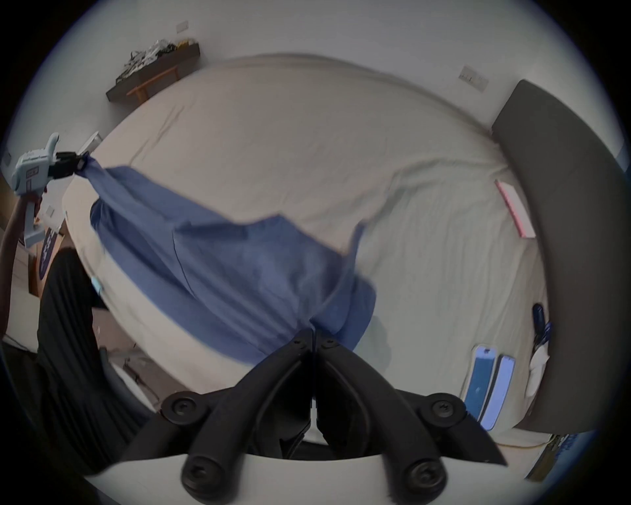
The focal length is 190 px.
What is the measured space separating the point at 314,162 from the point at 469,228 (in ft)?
1.122

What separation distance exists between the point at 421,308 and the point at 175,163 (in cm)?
55.3

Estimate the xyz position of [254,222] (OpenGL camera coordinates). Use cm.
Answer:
(-9.0, 4.4, -26.3)

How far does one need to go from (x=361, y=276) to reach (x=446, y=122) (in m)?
0.779

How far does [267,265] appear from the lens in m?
0.233

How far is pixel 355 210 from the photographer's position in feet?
0.937

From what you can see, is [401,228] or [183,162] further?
[183,162]

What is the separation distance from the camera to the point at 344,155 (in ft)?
1.106

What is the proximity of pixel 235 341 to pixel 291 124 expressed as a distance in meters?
0.452

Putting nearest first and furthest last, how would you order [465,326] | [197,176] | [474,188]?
[465,326] < [197,176] < [474,188]

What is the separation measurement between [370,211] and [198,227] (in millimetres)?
271

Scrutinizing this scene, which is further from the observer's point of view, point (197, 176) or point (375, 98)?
point (375, 98)

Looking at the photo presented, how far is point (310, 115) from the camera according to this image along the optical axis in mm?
397

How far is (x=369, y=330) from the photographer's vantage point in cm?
22.0

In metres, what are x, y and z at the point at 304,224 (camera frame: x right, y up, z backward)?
(-0.016, 0.042, -0.270)

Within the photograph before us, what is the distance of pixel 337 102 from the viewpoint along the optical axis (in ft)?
1.453

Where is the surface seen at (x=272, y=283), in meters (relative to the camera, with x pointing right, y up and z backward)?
(-0.053, -0.038, -0.226)

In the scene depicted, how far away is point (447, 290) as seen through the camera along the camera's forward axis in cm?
24.6

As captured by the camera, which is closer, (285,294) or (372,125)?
(285,294)

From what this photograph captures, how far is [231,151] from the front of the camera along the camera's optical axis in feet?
1.067

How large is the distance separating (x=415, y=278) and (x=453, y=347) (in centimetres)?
13.1

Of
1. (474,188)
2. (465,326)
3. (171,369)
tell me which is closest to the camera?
(171,369)

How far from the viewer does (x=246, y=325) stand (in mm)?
206
